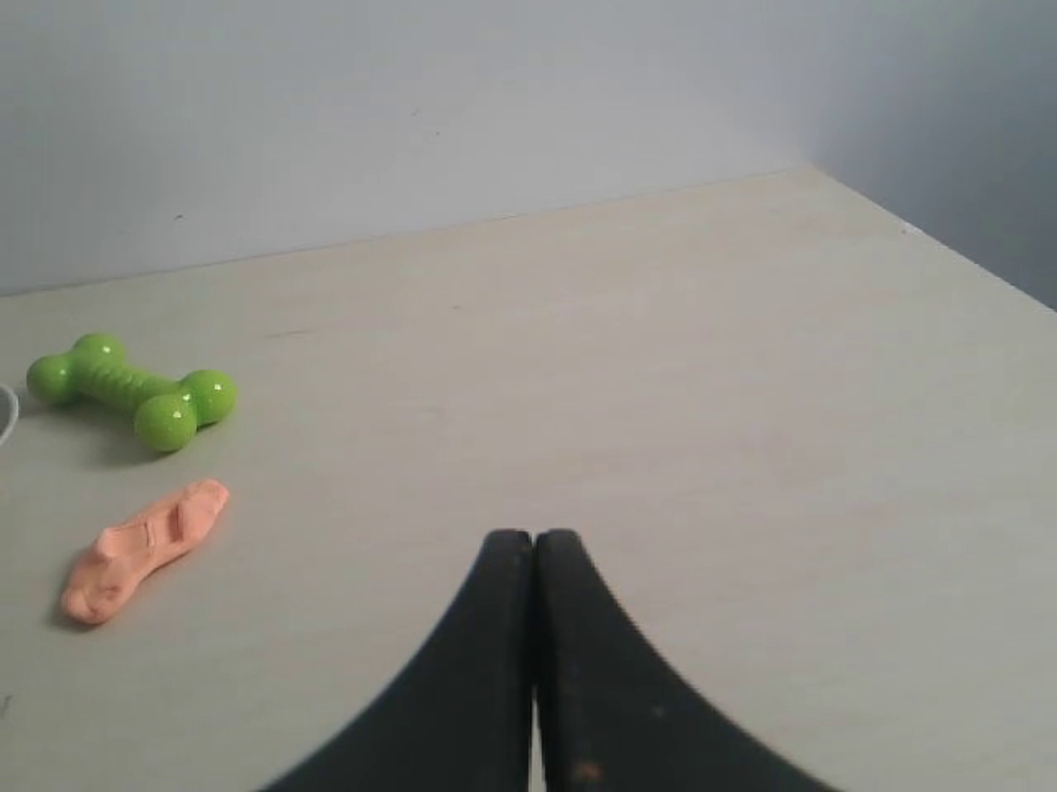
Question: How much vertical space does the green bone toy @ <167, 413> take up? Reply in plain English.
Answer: It stands 2.8 centimeters high.

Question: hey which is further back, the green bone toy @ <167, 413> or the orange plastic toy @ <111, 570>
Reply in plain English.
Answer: Probably the green bone toy.

